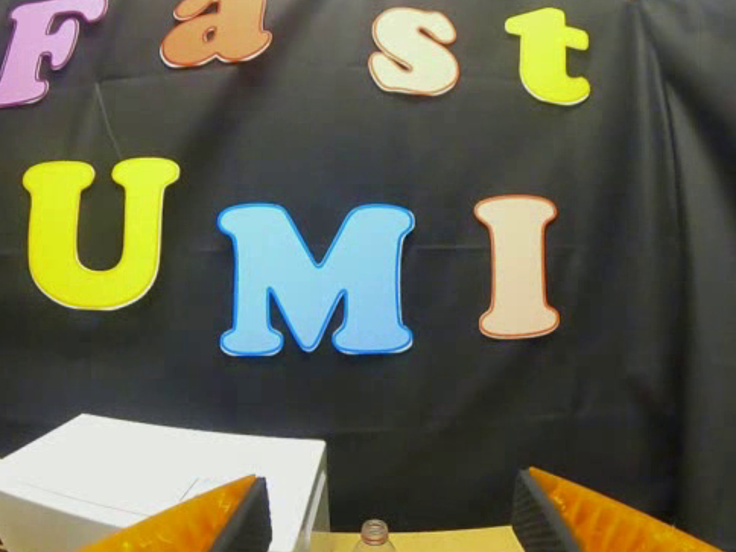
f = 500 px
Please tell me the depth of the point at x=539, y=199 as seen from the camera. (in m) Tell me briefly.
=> Looking through the camera, the point at x=539, y=199 is about 0.87 meters away.
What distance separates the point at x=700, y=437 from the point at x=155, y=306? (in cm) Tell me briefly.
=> The estimated distance from the point at x=155, y=306 to the point at x=700, y=437 is 99 centimeters.
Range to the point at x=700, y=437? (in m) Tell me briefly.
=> The range from the camera to the point at x=700, y=437 is 0.66 meters.
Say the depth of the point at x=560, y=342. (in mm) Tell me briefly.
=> The range from the camera to the point at x=560, y=342 is 869 millimeters.
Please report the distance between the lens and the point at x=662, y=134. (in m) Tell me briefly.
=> The z-distance from the camera to the point at x=662, y=134 is 0.83 meters.
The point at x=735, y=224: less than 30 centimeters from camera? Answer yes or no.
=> no
